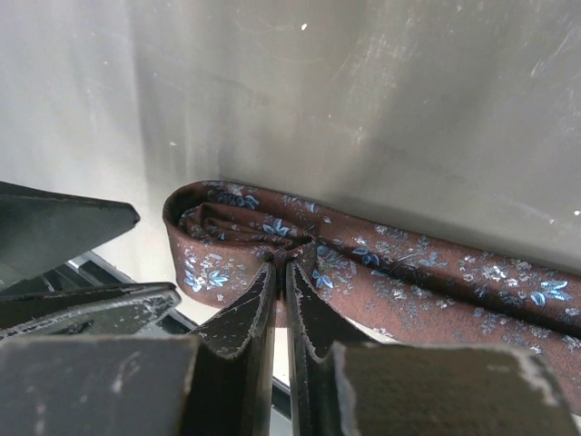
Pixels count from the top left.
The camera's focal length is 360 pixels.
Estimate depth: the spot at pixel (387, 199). 13.3cm
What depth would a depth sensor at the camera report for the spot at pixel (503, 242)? 11.8cm
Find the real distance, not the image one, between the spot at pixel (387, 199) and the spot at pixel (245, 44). 7.8cm
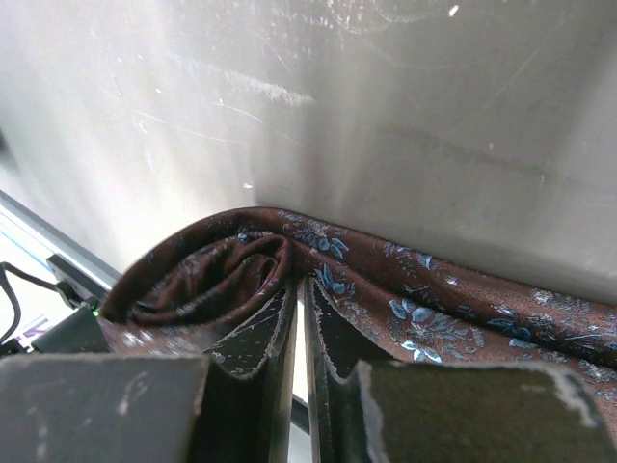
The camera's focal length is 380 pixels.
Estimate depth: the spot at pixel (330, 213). 13.0cm
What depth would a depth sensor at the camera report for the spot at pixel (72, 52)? 16.8cm
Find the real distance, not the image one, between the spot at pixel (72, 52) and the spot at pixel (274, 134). 11.5cm
